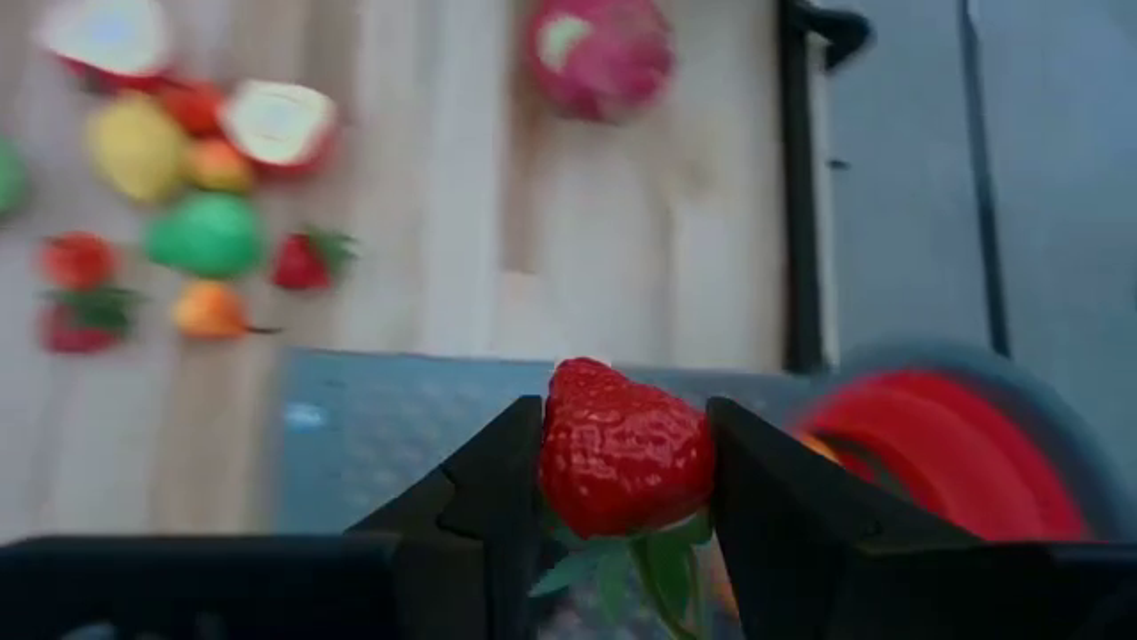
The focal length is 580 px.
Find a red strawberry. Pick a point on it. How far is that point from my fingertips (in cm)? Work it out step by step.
Where the fingertips would meet: pixel (625, 419), depth ≈ 10.9 cm
Red strawberry: pixel (626, 470), depth ≈ 8.9 cm
Ahead = object depth - fingertip depth = 8.9 - 10.9 = -2.0 cm
Right of the fingertips ≈ -0.2 cm
Down from the fingertips ≈ 0.4 cm
Distance = √(ahead² + right² + down²) = √((-2.0)² + (-0.2)² + 0.4²) = 2.0 cm
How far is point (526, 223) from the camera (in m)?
0.390
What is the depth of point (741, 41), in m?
0.471
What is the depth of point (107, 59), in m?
0.299
